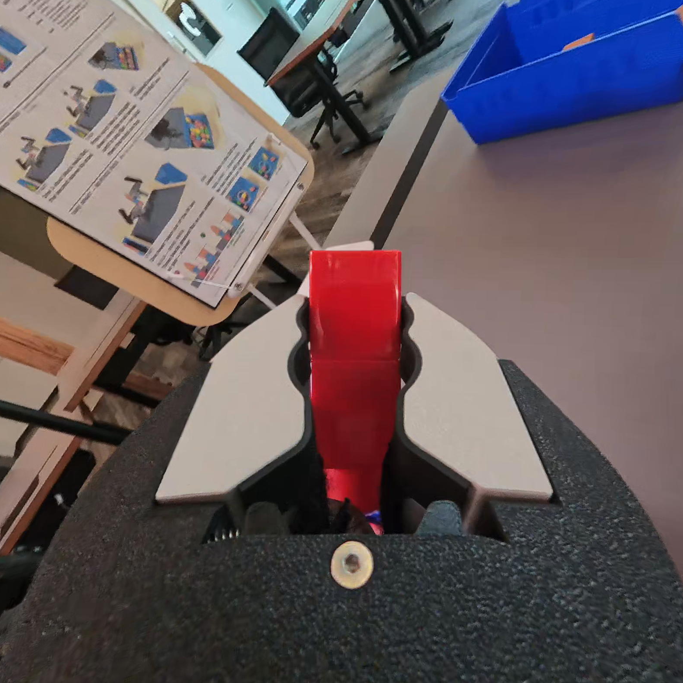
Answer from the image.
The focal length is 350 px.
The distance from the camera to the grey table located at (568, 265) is 35.5 cm.
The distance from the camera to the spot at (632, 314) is 29.6 cm.
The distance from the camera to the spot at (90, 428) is 134.0 cm.
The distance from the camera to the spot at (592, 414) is 28.3 cm.
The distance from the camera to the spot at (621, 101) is 37.9 cm.
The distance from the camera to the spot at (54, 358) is 220.0 cm.
